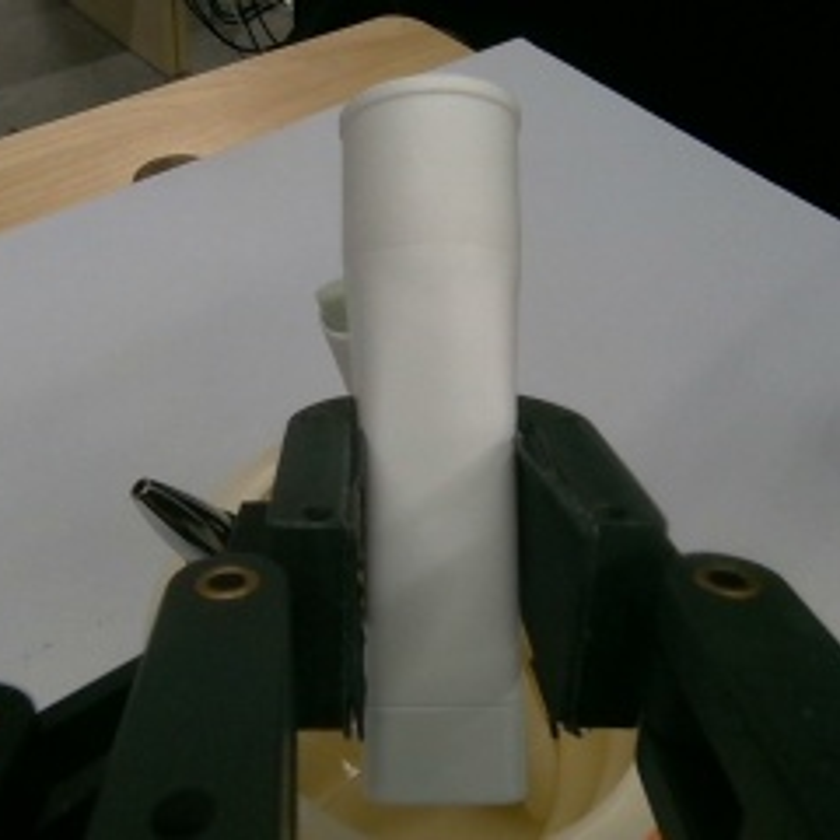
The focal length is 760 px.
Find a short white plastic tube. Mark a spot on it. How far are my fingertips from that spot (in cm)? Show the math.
Where the fingertips would meet: pixel (422, 463), depth ≈ 11.2 cm
Short white plastic tube: pixel (428, 127), depth ≈ 8.1 cm
Ahead = object depth - fingertip depth = 8.1 - 11.2 = -3.1 cm
Right of the fingertips ≈ -0.2 cm
Down from the fingertips ≈ -3.8 cm
Total distance = √(ahead² + right² + down²) = √((-3.1)² + (-0.2)² + (-3.8)²) = 4.9 cm
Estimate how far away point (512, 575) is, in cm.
7.9
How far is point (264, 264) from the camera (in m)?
0.336
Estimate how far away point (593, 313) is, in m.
0.344
